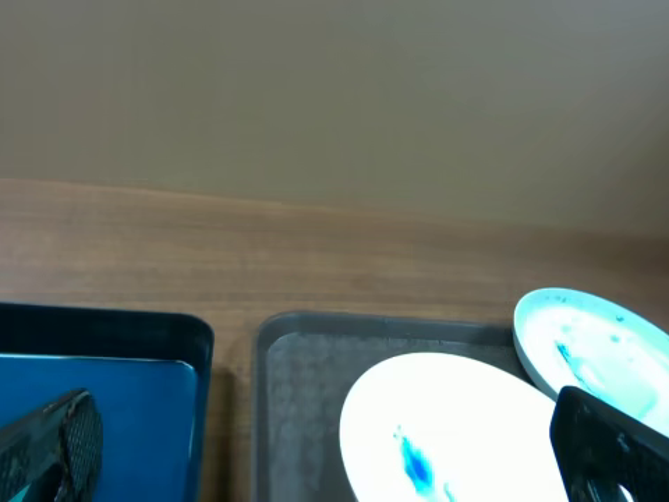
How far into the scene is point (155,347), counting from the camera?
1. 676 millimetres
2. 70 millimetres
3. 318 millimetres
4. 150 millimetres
3
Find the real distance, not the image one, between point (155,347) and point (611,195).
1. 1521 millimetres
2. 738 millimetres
2
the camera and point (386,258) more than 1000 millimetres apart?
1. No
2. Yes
1
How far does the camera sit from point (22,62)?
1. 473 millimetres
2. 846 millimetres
1
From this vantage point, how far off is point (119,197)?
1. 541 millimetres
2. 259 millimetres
1
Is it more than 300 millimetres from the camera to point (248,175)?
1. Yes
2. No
1
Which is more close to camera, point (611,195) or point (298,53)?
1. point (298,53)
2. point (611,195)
1
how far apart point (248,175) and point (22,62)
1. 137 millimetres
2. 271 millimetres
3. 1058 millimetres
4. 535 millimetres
2
